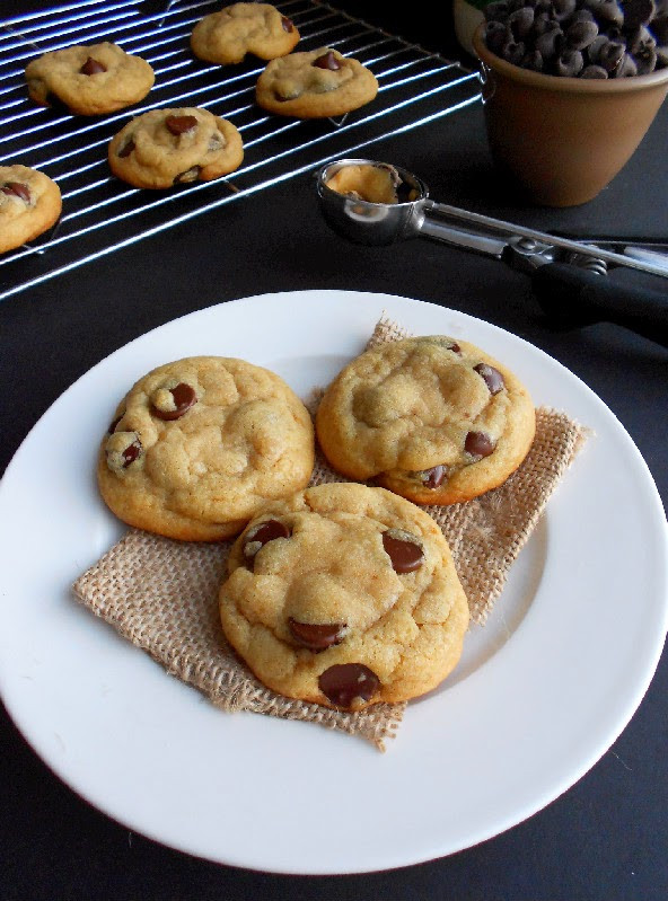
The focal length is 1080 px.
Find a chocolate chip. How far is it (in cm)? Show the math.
Pixel: (348, 683)
Edges: (318, 686), (379, 681)
Size in pixels = √((379 - 318)² + (686 - 681)²) = 61 px
Physical size ≈ 1.7 cm
Distance = focal length × physical size / size in pixels = 1080 × 1.7 / 61 = 30.1 cm
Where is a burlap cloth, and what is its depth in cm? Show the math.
Pixel: (195, 573)
Edges: (123, 636), (574, 456)
Size in pixels = √((574 - 123)² + (636 - 456)²) = 486 px
Physical size ≈ 14.4 cm
Distance = focal length × physical size / size in pixels = 1080 × 14.4 / 486 = 32.0 cm
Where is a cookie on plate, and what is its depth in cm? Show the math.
Pixel: (345, 598)
Edges: (228, 568), (467, 627)
Size in pixels = √((467 - 228)² + (627 - 568)²) = 246 px
Physical size ≈ 6.9 cm
Distance = focal length × physical size / size in pixels = 1080 × 6.9 / 246 = 30.3 cm
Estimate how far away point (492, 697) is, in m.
0.29
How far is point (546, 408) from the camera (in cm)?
35.5
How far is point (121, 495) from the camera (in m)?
0.33
